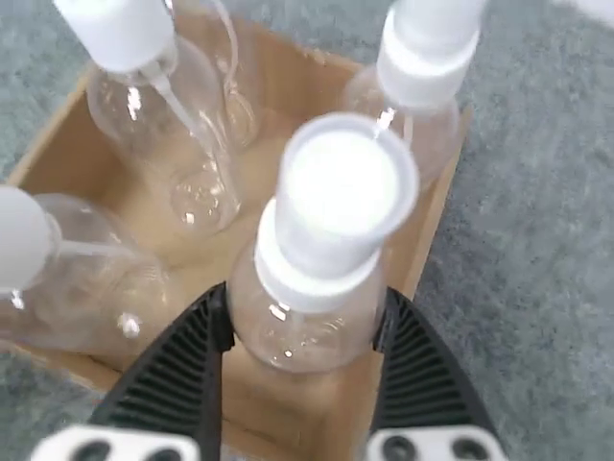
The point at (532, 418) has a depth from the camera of 21.6cm.
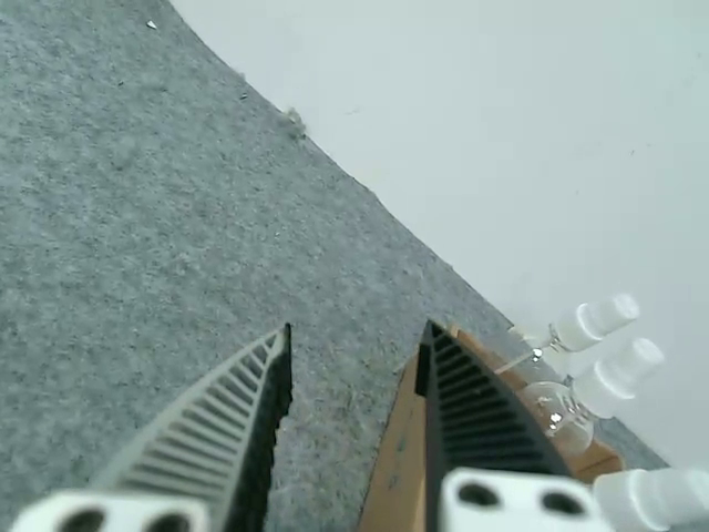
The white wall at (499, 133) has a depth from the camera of 45.0cm.
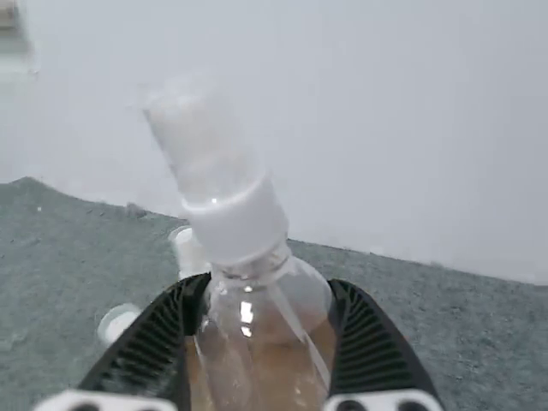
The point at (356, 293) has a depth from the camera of 11.4cm.
